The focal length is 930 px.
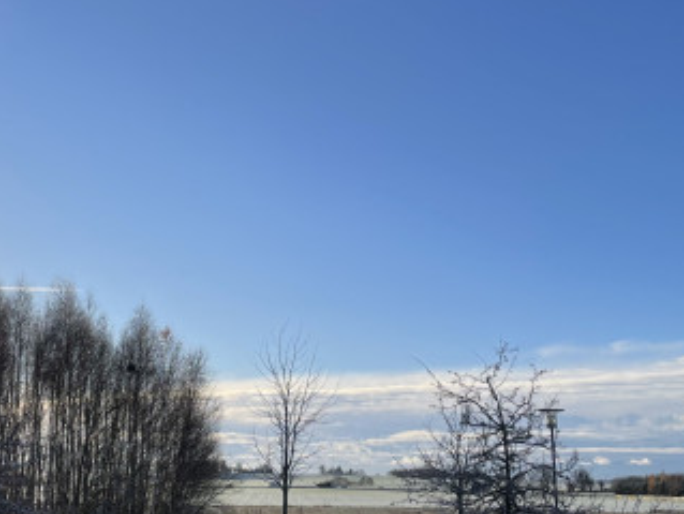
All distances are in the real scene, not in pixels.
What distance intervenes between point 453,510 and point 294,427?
4266 mm

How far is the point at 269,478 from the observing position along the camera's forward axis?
80.9 feet

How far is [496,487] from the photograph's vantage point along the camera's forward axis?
52.0 ft

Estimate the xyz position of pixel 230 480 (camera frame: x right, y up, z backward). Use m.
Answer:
(-4.51, -9.04, -37.60)

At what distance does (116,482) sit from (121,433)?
1668 mm

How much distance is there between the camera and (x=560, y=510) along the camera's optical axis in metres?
16.2

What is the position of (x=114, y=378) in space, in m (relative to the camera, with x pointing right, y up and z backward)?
(-7.69, -4.10, -31.30)

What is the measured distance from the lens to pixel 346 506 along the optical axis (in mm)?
55869

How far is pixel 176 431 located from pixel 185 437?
383mm

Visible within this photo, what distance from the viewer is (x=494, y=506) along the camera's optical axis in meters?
16.1

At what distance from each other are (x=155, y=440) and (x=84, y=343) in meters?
4.31

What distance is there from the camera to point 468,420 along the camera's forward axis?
1650 centimetres

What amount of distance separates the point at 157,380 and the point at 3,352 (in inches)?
255

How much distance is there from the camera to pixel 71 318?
3031cm

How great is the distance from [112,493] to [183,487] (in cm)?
329

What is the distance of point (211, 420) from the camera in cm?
3489

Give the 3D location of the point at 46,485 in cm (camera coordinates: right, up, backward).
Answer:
(-911, -703, -2855)

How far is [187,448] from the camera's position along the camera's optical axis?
107ft
